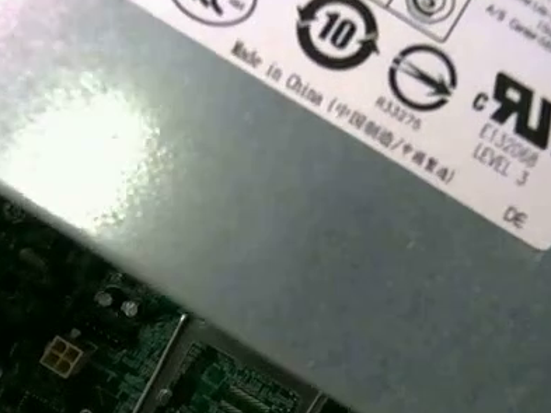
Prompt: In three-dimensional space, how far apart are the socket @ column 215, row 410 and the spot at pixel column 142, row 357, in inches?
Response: roughly 1.2 in

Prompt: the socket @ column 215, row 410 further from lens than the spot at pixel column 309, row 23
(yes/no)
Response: yes

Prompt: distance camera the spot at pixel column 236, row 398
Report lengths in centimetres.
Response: roughly 17.9 cm

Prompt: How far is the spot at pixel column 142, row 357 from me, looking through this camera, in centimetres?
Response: roughly 18.1 cm

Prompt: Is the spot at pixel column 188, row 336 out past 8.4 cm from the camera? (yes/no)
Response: yes

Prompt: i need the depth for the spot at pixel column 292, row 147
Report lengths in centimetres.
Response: roughly 4.7 cm

